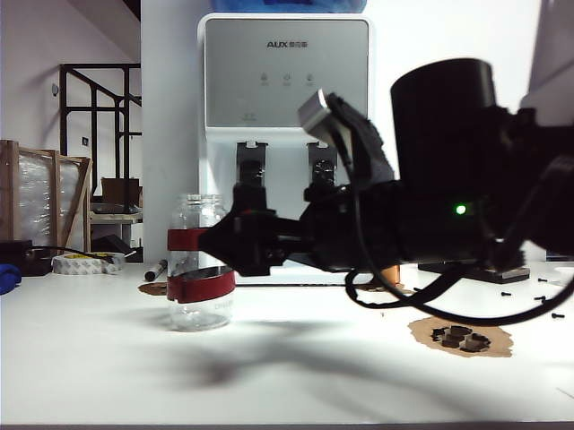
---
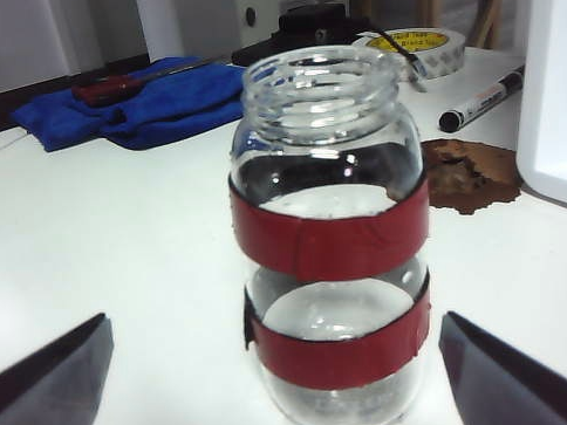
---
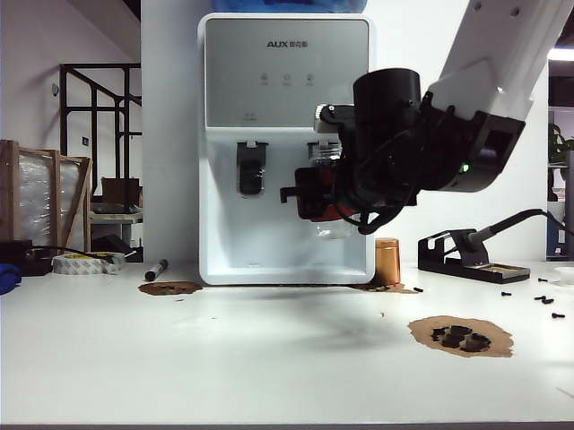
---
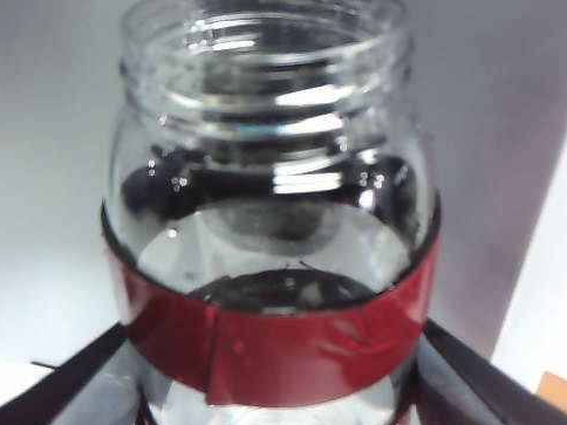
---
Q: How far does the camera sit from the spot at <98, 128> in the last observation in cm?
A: Depth: 13.6 cm.
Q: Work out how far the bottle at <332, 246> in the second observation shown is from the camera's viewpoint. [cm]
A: 14.4 cm or so.
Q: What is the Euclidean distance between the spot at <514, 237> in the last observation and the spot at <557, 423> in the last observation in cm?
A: Around 5.8 cm.
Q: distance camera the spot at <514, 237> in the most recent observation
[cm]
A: About 11.6 cm from the camera.
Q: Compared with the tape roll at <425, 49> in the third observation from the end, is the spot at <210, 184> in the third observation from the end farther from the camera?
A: No
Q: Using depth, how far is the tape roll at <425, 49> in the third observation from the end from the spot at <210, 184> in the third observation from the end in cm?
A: Around 28.8 cm.
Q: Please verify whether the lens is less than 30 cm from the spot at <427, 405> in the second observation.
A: Yes
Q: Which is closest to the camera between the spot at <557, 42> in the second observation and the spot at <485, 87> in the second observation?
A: The spot at <557, 42> in the second observation is closer.
